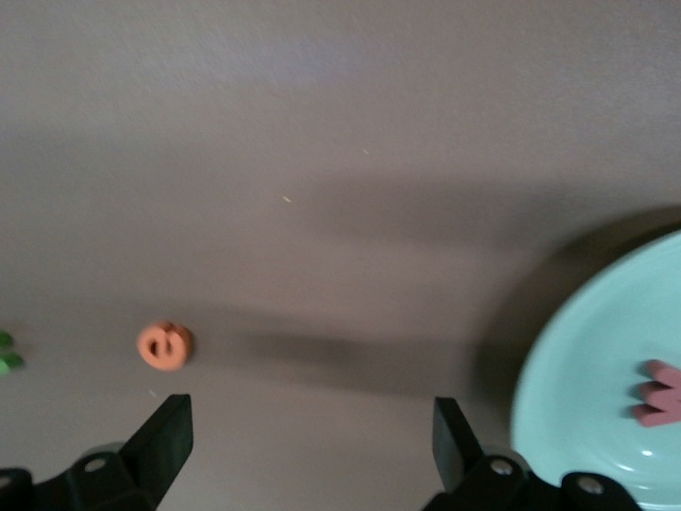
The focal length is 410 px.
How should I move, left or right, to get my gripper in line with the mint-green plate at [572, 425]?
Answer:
right
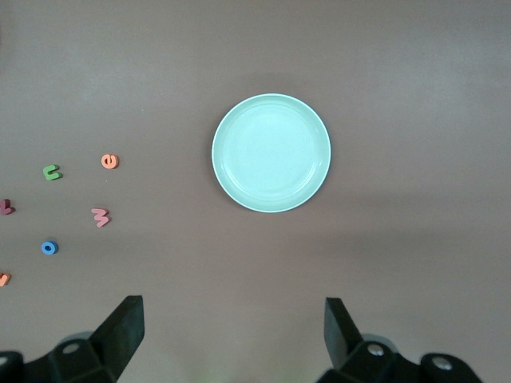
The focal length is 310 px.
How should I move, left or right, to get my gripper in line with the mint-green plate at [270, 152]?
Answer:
right
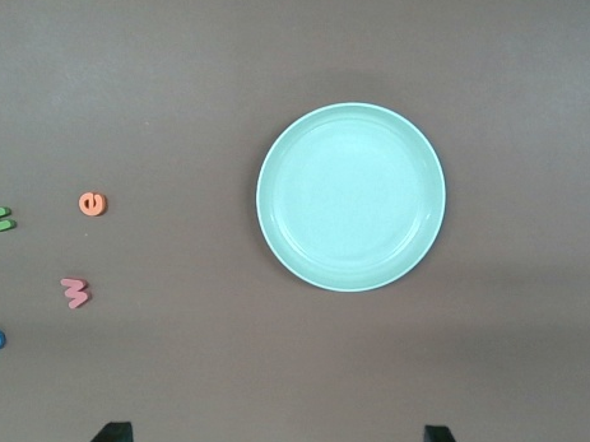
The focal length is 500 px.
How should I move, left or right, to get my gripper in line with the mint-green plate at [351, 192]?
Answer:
right
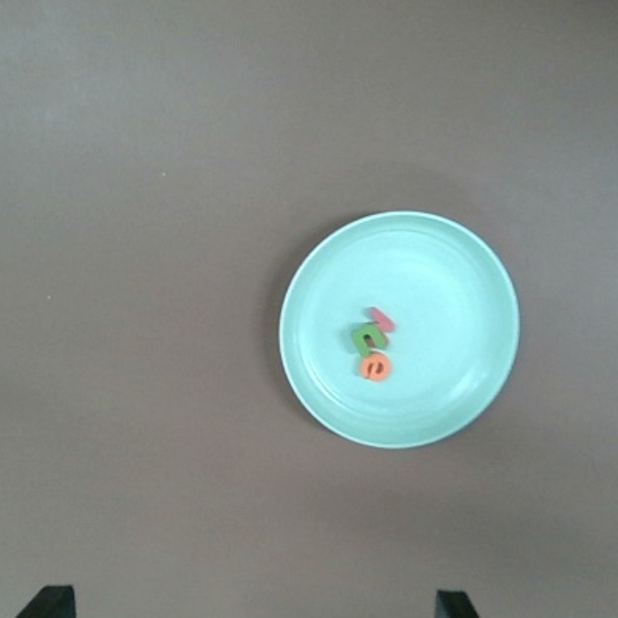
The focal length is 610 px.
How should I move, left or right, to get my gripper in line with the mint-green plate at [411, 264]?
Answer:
right
